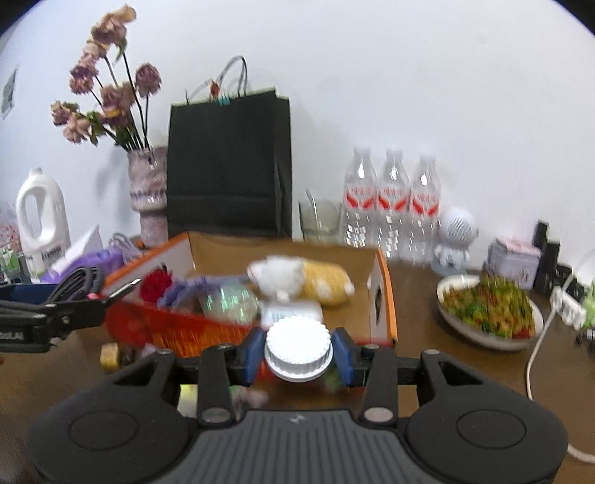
Operator: Estimate the real-world distance between the point at (399, 135) and the point at (160, 433). Report lengths in inches. Roughly is fine. Write numbers in words.
Robot: twenty-three inches
Operator: which one closer to camera, the point at (110, 183) or the point at (464, 306)?
Robot: the point at (464, 306)
Operator: Find the real distance, not the image one, between the point at (196, 261) and the point at (338, 246). Report lengths in inches. Roughly is fine. Write numbers in words.
Robot: ten inches
Operator: What's the depth to the point at (196, 261) (inches)? Roughly is fine. Write numbers in words.
Robot: nineteen inches
Operator: How far does the camera sit from the point at (405, 386) (inches)? Roughly is fine. Write numbers in words.
Robot: nine inches
Operator: Which one is closer to the lens, the point at (160, 433) or the point at (399, 135), in this image?
Robot: the point at (160, 433)
Operator: How far from the point at (405, 386) is the point at (110, 183) (inches)? Roughly is fine. Write numbers in words.
Robot: thirty-eight inches
Operator: How far away from the viewer does the point at (338, 246) sit (inches)? Roughly is fine. Write numbers in words.
Robot: sixteen inches
